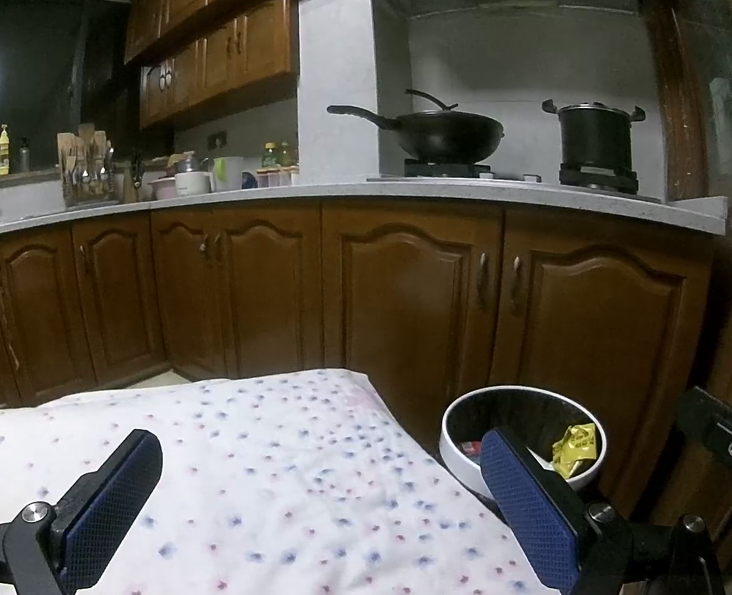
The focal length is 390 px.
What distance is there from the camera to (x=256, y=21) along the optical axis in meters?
1.24

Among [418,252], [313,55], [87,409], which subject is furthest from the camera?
[313,55]

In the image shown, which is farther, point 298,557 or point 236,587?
point 298,557

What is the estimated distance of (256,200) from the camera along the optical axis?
106.2 centimetres

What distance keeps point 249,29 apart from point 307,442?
157.6 centimetres

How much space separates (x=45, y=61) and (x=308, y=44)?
5.057 feet

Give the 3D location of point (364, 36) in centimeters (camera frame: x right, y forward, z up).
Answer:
(2.2, 108.6, 87.2)

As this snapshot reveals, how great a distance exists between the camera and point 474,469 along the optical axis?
33.6cm

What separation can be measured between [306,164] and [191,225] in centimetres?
46.0

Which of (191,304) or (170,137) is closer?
(191,304)

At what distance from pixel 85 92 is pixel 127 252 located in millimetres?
1179

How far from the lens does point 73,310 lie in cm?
115.6

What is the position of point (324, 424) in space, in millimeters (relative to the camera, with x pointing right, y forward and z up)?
(-48, 445, -151)

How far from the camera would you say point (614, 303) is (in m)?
0.64

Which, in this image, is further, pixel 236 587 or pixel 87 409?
pixel 87 409

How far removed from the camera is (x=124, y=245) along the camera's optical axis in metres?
1.33

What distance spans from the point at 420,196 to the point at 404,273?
17.5 centimetres

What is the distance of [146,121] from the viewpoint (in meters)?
1.77

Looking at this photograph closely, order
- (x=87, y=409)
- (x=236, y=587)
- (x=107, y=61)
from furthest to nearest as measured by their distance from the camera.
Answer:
1. (x=107, y=61)
2. (x=87, y=409)
3. (x=236, y=587)

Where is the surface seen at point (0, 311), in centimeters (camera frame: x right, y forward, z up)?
(-125.0, 89.8, -2.4)

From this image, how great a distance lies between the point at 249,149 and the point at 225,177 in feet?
1.41

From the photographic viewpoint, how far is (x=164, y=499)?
0.29 m

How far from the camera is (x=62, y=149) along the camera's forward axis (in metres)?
1.28
